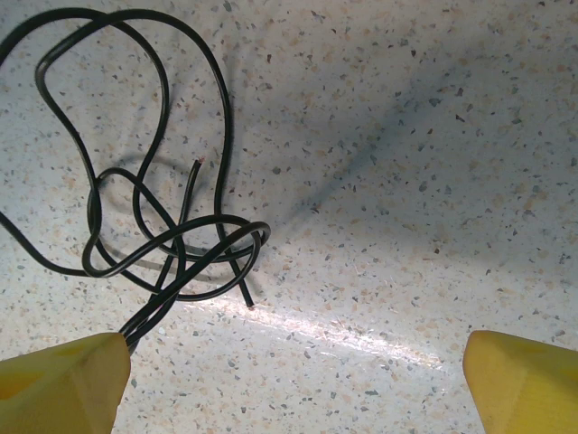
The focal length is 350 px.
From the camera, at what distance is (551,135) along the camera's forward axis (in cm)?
13.4

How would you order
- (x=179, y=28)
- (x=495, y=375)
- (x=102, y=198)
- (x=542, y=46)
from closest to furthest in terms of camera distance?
1. (x=495, y=375)
2. (x=542, y=46)
3. (x=179, y=28)
4. (x=102, y=198)

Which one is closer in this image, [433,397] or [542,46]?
[542,46]

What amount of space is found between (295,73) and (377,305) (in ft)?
0.349

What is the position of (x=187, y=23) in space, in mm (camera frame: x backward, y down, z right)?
(-157, -88, -46)

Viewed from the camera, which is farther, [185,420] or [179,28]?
[185,420]

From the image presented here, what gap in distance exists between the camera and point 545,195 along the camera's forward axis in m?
0.137

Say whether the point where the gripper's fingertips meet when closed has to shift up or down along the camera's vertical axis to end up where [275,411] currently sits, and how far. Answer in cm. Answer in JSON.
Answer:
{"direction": "down", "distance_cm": 5.9}

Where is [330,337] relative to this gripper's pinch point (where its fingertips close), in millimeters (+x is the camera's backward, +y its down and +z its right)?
(-69, 19, 17)

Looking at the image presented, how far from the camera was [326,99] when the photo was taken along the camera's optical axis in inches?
5.88

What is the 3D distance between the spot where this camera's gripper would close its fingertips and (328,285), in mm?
68

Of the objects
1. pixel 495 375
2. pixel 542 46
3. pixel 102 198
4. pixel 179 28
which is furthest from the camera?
pixel 102 198

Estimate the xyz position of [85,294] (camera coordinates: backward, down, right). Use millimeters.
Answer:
(-186, 39, -109)

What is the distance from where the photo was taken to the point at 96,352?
0.081 m

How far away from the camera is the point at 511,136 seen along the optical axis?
0.449 ft

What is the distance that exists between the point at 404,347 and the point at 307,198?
0.078 meters

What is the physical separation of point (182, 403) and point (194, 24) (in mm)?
184

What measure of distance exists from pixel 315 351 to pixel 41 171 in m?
0.166

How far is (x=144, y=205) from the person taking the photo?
0.173 metres

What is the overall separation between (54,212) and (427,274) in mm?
187

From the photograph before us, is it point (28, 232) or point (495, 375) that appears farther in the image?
point (28, 232)

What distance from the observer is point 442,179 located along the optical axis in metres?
0.144

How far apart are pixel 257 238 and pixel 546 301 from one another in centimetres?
12.1

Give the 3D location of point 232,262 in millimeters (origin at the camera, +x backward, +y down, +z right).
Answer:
(-163, 19, -27)

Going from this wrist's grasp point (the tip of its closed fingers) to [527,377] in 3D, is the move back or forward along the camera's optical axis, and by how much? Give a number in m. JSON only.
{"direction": "back", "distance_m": 0.023}

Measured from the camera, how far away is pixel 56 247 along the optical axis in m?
0.186

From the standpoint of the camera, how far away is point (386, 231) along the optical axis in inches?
5.94
